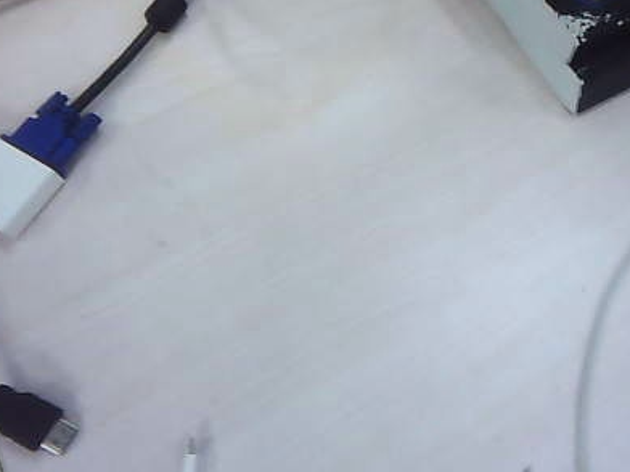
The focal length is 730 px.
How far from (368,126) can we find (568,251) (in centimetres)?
12.3

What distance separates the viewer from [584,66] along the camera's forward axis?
35.3 cm

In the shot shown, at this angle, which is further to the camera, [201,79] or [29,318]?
[201,79]

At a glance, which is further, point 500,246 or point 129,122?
point 129,122

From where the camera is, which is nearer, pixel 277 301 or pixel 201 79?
pixel 277 301

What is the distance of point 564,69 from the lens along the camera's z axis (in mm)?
361

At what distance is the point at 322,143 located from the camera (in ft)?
1.271

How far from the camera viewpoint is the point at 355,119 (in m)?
0.391

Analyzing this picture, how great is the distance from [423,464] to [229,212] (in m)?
0.156

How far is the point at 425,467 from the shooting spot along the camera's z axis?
0.319m

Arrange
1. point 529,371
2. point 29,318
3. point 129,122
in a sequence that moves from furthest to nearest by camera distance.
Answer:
point 129,122 → point 29,318 → point 529,371

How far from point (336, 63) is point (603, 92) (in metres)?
0.146

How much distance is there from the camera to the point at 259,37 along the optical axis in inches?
16.45

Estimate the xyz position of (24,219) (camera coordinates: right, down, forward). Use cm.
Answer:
(-14.2, -0.9, 38.1)

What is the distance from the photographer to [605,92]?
0.368 meters

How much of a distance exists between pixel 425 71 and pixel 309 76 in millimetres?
64

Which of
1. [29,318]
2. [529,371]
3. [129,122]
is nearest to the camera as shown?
[529,371]

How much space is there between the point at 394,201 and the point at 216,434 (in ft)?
0.457

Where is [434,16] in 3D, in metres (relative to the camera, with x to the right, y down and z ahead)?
(0.068, -0.126, 0.411)

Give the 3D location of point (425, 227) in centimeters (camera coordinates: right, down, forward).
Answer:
(5.5, -0.4, 36.2)

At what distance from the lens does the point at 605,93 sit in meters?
0.370

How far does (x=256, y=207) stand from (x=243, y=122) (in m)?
0.052

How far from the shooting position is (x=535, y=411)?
1.055 feet
